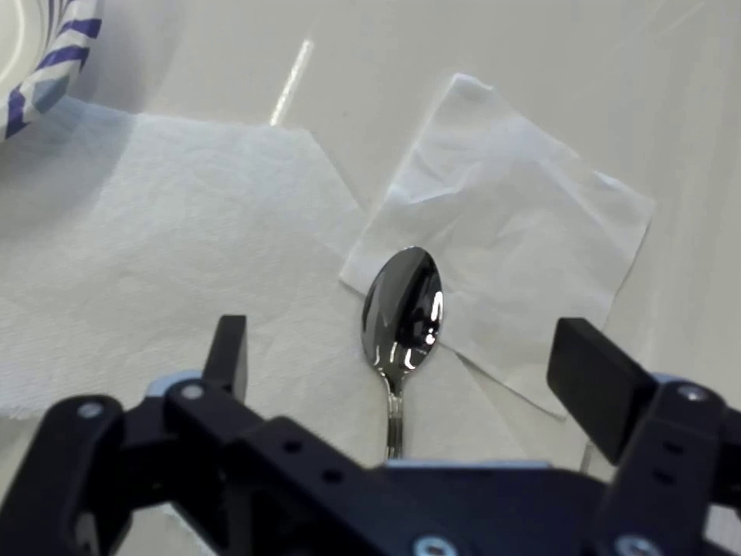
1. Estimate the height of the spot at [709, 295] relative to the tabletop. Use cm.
0.0 centimetres
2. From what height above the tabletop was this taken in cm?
23.4 centimetres
